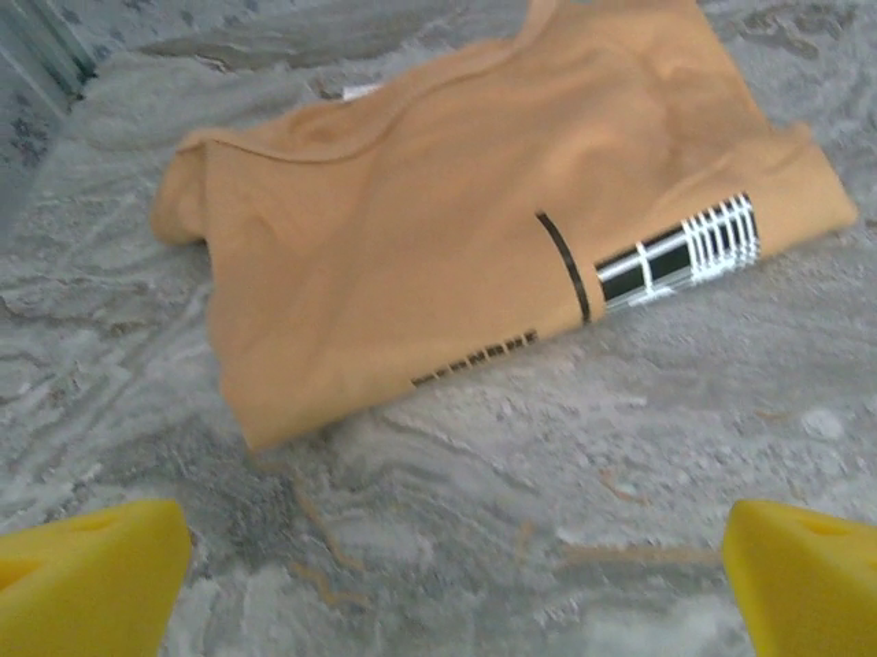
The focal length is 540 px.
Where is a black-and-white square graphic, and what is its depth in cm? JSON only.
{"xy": [714, 242], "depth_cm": 17.3}
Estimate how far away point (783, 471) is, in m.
0.15
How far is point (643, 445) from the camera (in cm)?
16.5
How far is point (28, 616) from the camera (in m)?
0.06
